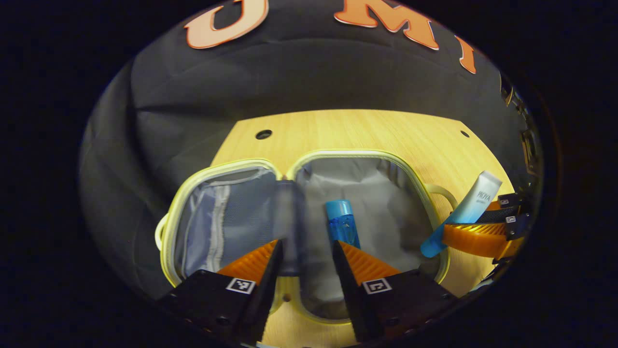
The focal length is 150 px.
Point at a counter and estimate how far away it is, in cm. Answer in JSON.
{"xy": [367, 131], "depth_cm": 47.5}
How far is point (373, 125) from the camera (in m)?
0.49
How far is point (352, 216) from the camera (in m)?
0.25
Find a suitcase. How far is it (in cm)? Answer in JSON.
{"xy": [309, 160], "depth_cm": 30.1}
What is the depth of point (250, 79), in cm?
38.3
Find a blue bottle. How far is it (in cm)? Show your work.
Location: (341, 223)
Opposite edges: (328, 228), (355, 222)
Size in pixels = sqrt((355 - 328)^2 + (228 - 222)^2) = 28 px
Physical size ≈ 4.6 cm
Depth = focal length * physical size / size in pixels = 150 * 4.6 / 28 = 24.6 cm
